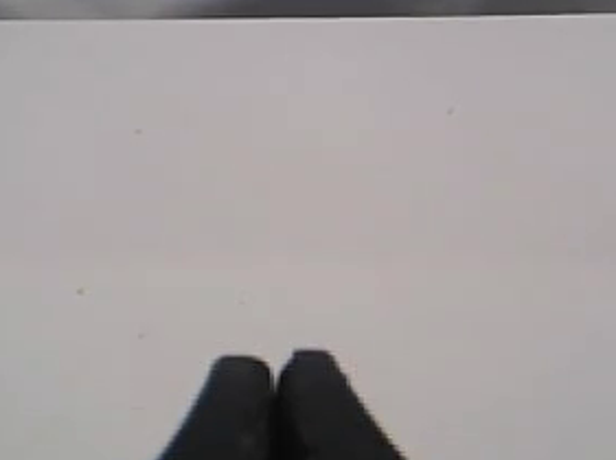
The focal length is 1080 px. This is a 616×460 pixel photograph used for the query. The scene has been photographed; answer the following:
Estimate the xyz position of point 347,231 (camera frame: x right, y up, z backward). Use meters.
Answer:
(0.017, 0.000, -0.474)

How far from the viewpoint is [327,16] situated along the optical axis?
0.907m

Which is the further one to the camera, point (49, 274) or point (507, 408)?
point (49, 274)

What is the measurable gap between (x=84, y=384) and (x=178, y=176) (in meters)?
0.146

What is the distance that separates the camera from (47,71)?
0.613 meters

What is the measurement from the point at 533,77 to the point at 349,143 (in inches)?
4.97

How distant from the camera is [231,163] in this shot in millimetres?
524

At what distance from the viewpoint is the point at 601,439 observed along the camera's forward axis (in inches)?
14.60

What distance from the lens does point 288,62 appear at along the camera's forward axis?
2.028ft

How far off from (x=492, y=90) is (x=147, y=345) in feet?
0.874

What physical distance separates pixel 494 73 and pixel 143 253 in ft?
0.808

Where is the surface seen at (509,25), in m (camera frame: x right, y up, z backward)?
(0.123, 0.125, -0.660)

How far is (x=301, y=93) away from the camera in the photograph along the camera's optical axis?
0.586 m

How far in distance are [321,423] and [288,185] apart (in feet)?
1.344

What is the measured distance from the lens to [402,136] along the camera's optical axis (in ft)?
1.783

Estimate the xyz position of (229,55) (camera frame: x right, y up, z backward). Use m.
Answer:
(-0.046, 0.102, -0.627)

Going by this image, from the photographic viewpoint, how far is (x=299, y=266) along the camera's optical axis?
452mm

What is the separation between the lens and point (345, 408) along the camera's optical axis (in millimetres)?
103

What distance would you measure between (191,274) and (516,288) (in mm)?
132
